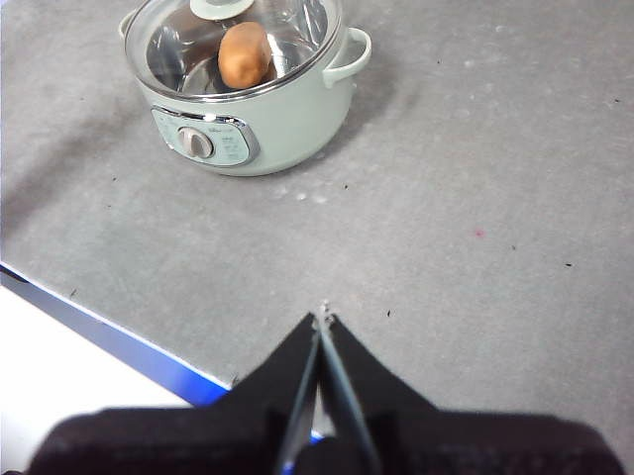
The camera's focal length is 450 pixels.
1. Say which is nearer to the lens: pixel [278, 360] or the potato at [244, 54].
pixel [278, 360]
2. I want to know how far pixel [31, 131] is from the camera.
633 millimetres
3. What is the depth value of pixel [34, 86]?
683 millimetres
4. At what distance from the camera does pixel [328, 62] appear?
460 millimetres
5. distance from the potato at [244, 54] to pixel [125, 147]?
212 millimetres
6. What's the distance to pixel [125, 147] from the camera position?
598 millimetres
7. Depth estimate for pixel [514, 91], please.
566 millimetres
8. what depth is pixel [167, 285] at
488 millimetres
